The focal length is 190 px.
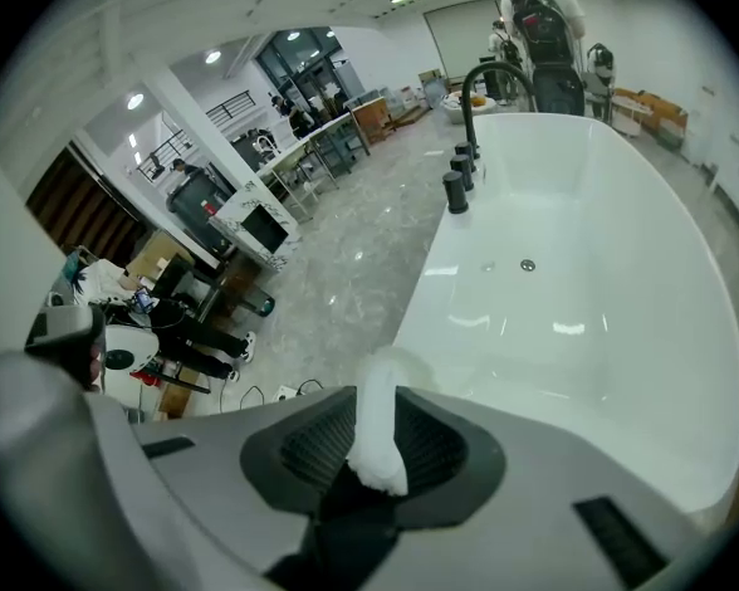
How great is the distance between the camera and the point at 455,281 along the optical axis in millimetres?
314

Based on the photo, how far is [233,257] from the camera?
1.982m

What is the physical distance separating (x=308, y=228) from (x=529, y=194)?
6.890 feet

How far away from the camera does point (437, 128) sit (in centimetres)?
239.9

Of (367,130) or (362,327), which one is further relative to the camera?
(367,130)

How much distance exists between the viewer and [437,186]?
1457mm

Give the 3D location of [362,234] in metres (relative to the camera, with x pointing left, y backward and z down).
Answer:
(0.058, -1.534, -0.506)

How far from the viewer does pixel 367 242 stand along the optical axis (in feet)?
4.737

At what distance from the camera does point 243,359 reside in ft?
4.336

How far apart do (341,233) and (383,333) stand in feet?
3.661

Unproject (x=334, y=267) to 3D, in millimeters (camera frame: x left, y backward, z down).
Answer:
(270, -1460, -221)

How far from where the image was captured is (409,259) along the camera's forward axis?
3.790 ft

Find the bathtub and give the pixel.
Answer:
(572, 288)

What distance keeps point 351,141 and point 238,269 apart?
2.803 metres

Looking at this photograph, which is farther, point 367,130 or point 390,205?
point 367,130

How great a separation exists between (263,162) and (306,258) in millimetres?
1506

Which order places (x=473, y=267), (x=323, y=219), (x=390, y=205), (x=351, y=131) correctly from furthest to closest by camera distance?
1. (x=351, y=131)
2. (x=323, y=219)
3. (x=390, y=205)
4. (x=473, y=267)

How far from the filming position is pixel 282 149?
218.6 cm

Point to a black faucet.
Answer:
(466, 104)
